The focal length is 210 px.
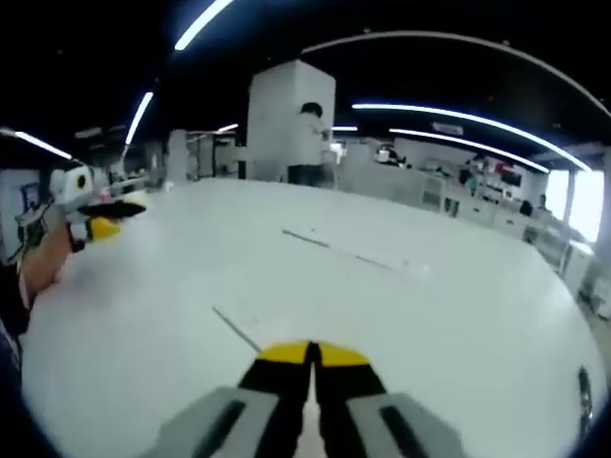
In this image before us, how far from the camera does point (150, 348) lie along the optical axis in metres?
0.127

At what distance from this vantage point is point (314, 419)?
92 millimetres

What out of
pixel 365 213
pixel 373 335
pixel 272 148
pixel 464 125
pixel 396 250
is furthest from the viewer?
pixel 464 125

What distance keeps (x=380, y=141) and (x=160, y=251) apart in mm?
5311

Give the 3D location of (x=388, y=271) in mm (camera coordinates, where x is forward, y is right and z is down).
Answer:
(279, 119, 60)

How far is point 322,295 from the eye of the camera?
22.9 centimetres

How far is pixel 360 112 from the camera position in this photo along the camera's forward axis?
4.506 m

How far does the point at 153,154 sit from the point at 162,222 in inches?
207.19

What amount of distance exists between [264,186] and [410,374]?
1.017m

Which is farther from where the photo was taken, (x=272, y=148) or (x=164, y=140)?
(x=164, y=140)

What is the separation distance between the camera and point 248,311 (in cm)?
19.8

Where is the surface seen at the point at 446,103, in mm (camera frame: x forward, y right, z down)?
(2978, 2828, -2632)

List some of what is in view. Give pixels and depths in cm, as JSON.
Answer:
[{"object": "thin strip", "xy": [239, 329], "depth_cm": 17.2}, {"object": "white pillar", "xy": [288, 122], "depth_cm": 235.9}]

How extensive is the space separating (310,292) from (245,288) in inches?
3.09

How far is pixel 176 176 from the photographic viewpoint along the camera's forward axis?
464.8 cm

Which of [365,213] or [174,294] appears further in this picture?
[365,213]

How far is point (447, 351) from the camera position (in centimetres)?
13.6

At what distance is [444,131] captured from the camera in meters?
3.784
